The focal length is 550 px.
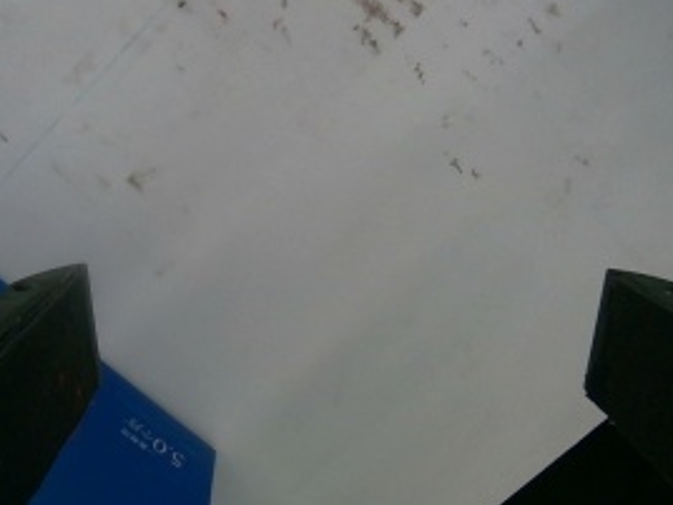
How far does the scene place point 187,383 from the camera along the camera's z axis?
289 mm

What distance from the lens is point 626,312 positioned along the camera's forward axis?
0.090 meters

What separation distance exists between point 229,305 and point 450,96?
15.4 cm

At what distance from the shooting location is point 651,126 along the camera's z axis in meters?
0.300

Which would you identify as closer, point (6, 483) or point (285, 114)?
point (6, 483)

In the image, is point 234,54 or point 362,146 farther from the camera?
point 362,146

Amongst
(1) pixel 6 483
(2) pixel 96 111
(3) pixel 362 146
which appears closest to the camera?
(1) pixel 6 483

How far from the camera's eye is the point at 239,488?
311 millimetres

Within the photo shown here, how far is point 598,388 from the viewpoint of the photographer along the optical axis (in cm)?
9.8

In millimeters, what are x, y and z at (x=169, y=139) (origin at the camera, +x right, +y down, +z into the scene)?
(-80, -54, 255)

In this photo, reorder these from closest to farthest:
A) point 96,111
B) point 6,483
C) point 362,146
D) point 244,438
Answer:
point 6,483
point 96,111
point 362,146
point 244,438

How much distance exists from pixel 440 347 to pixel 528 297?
0.056m

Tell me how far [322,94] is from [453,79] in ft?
0.216

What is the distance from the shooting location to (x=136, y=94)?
24.8 centimetres

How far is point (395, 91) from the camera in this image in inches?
10.69

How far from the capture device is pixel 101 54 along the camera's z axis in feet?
0.787

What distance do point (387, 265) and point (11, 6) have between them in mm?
216

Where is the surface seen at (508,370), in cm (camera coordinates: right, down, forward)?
(9.7, 6.7, 32.1)

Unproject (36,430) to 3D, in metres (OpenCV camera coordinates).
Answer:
(-0.042, 0.025, 0.073)

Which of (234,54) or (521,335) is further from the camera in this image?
(521,335)

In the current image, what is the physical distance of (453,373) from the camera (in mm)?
316

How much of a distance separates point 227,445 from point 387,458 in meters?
0.094

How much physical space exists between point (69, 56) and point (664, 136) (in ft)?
0.992
